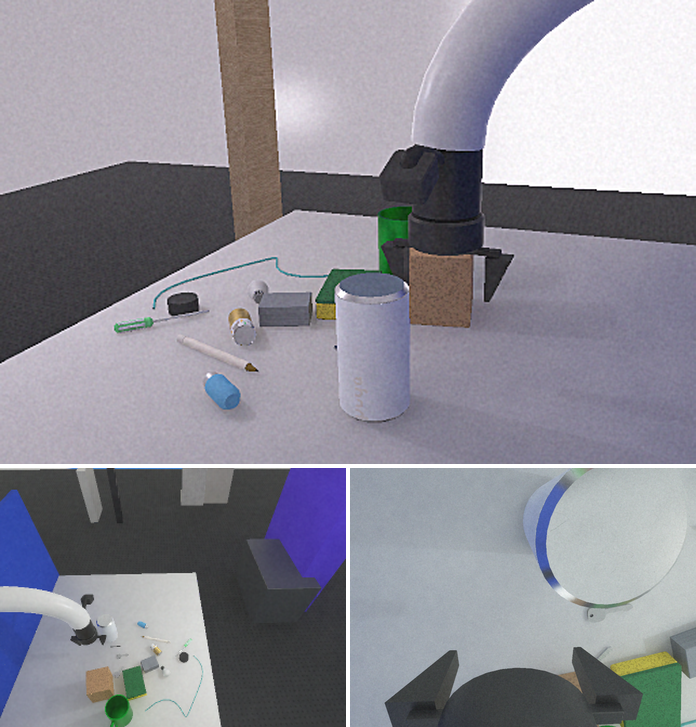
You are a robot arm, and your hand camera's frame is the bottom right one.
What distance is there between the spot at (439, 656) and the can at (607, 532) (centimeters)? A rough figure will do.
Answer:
23
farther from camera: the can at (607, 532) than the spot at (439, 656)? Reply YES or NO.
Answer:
NO
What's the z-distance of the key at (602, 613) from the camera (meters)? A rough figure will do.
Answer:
0.24
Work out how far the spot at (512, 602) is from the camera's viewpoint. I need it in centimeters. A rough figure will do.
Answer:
23
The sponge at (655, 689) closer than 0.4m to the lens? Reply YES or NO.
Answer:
YES
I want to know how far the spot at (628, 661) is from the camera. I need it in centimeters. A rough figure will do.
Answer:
27
